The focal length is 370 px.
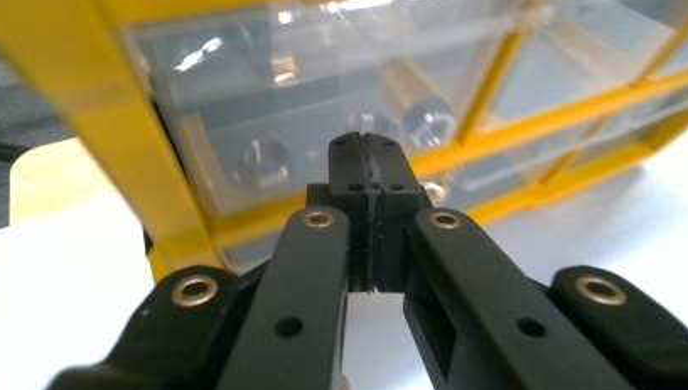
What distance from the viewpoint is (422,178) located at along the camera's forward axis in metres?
0.174

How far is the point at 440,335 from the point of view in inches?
3.06

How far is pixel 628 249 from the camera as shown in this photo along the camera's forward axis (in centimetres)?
29.2

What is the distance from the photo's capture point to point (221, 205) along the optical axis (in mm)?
134

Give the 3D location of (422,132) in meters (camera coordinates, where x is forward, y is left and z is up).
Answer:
(0.158, -0.034, 0.027)

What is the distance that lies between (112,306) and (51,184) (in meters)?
0.143

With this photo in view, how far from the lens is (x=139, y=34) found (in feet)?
0.234

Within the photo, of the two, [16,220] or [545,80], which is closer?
[545,80]

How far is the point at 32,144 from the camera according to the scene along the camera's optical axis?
1066 mm

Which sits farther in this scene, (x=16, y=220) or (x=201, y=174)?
(x=16, y=220)

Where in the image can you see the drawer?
(319, 137)

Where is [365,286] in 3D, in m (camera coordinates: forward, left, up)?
(0.099, -0.006, -0.025)

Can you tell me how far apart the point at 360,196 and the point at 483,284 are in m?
0.039

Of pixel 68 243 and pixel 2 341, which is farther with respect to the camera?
pixel 68 243

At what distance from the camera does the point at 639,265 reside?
284mm

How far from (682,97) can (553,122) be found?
0.416ft

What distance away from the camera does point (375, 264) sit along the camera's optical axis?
0.320ft

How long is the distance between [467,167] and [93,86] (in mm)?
165
